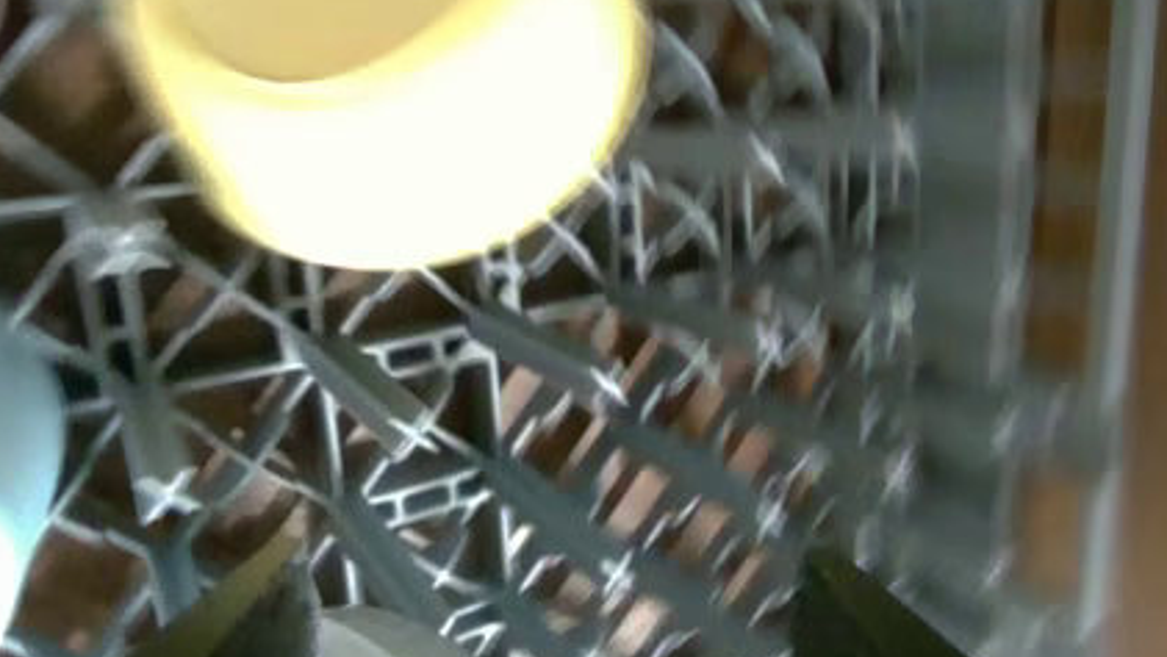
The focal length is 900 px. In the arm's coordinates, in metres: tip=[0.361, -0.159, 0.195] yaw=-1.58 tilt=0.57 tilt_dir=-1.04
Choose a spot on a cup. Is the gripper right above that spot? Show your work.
Cup: pixel (383, 23)
Where the gripper would land: (226, 298)
Error right in the image ≈ 0.014 m
Error up in the image ≈ 0.067 m
Image right, in the arm's axes = (cos(yaw), sin(yaw)) = (cos(-1.58), sin(-1.58)) = (-0.009, -1.000)
Image up, in the arm's axes = (-sin(yaw), cos(yaw)) = (1.000, -0.009)
Move = error right * image right + error up * image up = 0.014 * (-0.009, -1.000) + 0.067 * (1.000, -0.009) = (0.067, -0.015) m
Target = tip + move = (0.361, -0.159) + (0.067, -0.015) = (0.428, -0.174) m
Distance to move = sqrt(0.067^2 + (-0.015)^2) = 0.069 m
Lined up (within 0.02 m)? 0.069 >= 0.02, so no
